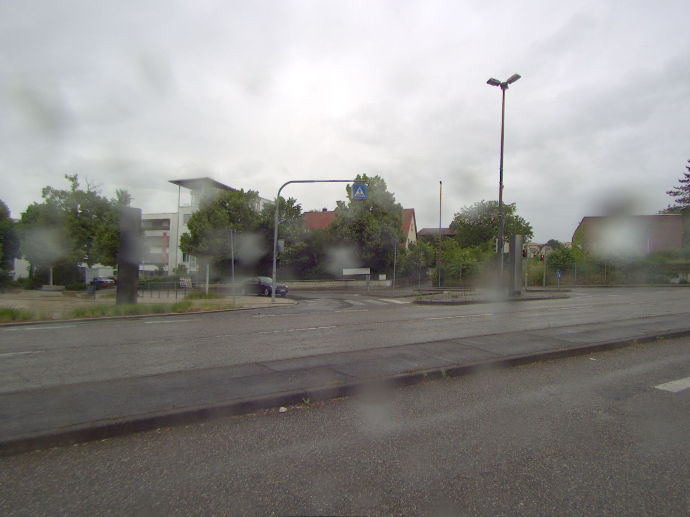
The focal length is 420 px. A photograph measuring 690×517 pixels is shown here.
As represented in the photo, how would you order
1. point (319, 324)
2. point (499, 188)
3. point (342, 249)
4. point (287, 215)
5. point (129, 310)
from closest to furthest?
1. point (319, 324)
2. point (129, 310)
3. point (499, 188)
4. point (342, 249)
5. point (287, 215)

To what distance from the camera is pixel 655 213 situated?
2759 inches

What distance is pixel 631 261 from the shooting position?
38810 mm

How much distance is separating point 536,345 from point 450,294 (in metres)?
12.6

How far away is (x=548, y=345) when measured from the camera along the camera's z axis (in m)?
7.27

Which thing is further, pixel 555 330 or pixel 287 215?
pixel 287 215

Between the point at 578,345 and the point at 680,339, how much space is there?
9.52ft

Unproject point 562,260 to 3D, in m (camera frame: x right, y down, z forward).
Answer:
(20.17, 0.13, 40.19)

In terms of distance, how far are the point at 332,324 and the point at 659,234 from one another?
7822 cm

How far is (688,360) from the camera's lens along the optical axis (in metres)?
6.84

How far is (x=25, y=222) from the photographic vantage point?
53.0 metres

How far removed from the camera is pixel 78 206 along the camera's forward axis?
181 feet

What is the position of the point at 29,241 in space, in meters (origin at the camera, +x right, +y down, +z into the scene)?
(-25.24, -1.29, 33.07)

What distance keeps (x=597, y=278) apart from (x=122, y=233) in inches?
1523

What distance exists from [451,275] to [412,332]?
3577 centimetres

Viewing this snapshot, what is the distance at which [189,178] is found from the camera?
67.3m

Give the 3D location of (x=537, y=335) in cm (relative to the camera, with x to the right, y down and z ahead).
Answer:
(354, 137, 794)

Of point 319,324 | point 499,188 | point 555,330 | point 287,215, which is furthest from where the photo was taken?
point 287,215

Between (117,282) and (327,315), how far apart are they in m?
14.8

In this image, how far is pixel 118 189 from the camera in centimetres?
3127

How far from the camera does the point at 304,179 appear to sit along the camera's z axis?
23.4 m

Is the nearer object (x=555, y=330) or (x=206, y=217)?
(x=555, y=330)

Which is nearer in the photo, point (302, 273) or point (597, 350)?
point (597, 350)
